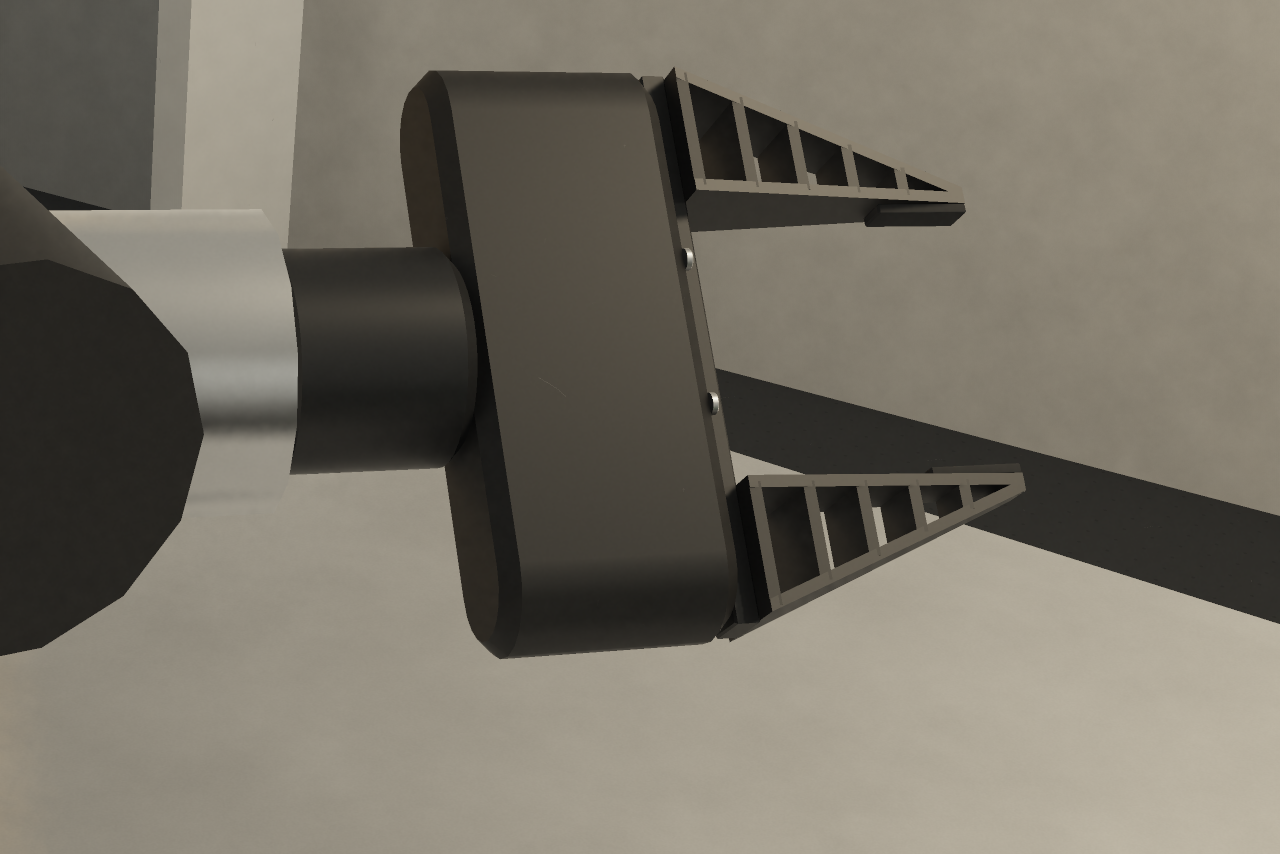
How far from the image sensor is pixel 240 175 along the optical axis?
2608 millimetres

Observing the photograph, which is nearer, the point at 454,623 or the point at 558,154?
the point at 558,154

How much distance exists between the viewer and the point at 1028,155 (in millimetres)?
2517

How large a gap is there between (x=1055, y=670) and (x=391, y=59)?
1.92 metres

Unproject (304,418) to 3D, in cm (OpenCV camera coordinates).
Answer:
(-6.8, -0.2, 53.5)

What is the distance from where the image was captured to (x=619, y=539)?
549mm

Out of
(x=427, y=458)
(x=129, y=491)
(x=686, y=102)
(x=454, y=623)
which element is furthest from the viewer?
(x=454, y=623)

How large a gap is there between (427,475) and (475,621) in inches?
17.27

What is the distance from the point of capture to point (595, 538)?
54.7 cm

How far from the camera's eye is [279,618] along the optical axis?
88.1 centimetres

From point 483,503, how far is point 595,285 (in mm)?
55

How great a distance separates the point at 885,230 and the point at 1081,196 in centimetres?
20.0

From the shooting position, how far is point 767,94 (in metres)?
2.59

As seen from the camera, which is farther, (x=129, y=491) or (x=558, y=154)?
(x=558, y=154)

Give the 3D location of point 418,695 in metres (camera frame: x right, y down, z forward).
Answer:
(-0.071, 0.086, 0.847)

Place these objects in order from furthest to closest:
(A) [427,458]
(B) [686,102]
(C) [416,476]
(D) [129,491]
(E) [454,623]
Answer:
(C) [416,476]
(E) [454,623]
(B) [686,102]
(A) [427,458]
(D) [129,491]

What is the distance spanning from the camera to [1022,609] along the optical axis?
950mm

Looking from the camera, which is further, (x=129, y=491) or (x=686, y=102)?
(x=686, y=102)

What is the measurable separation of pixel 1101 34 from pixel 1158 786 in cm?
169.1

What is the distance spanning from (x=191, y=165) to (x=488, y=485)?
2.03 meters

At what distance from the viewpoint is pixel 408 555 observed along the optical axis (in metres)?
0.93

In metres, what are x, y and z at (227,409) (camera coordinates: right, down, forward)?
(-0.081, -0.003, 0.519)

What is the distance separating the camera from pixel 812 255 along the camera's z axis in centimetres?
263.6
